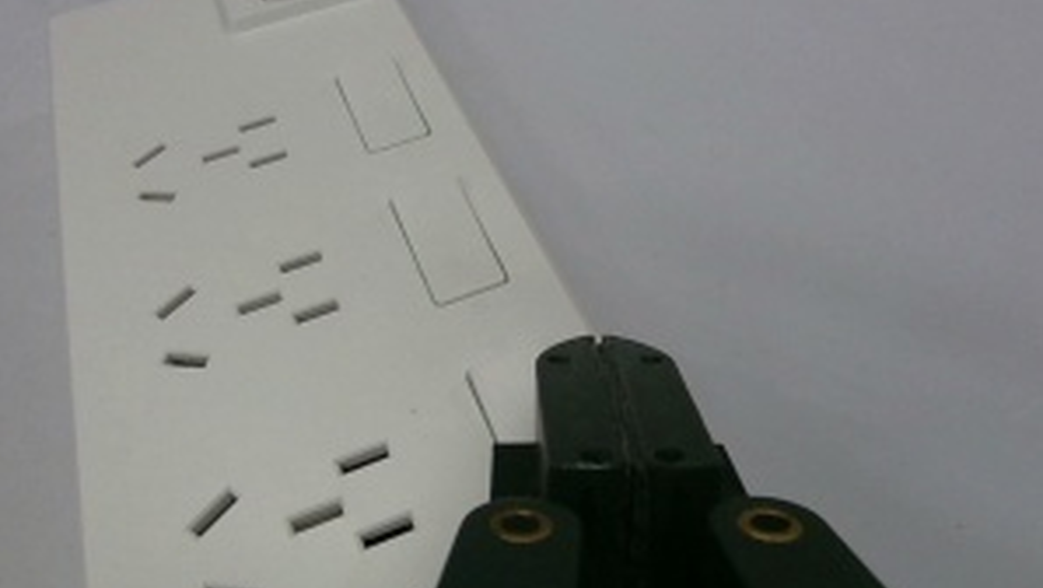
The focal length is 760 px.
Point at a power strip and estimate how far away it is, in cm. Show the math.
Location: (316, 295)
Edges: (75, 366), (585, 330)
Apparent size = √((585 − 75)² + (366 − 330)²) = 511 px
Physical size ≈ 8.7 cm
Depth = focal length × physical size / apparent size = 760 × 8.7 / 511 = 12.9 cm
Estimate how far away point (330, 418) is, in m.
0.12
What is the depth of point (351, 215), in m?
0.14
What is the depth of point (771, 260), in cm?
16.4
